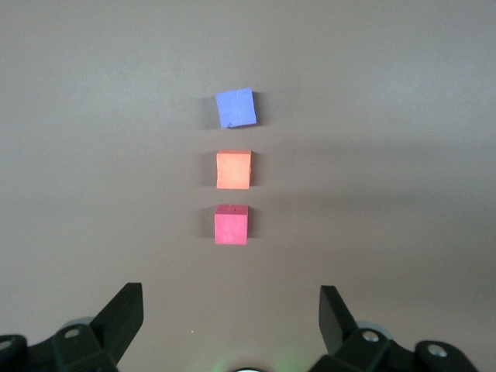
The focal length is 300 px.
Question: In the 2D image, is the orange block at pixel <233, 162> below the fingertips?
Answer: no

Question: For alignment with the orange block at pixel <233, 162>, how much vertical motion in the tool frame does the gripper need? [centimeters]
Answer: up 7.7 centimeters

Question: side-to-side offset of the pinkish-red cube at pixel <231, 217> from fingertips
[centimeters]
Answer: left 2.6 centimeters

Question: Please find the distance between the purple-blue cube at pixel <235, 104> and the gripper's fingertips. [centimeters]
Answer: 40.1 centimeters

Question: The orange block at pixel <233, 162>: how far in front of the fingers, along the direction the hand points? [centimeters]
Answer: 37.4 centimeters

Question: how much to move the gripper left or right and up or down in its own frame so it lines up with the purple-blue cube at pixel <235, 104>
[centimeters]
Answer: left 1.6 centimeters / up 17.5 centimeters

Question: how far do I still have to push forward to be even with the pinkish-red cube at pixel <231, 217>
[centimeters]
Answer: 39.0 centimeters

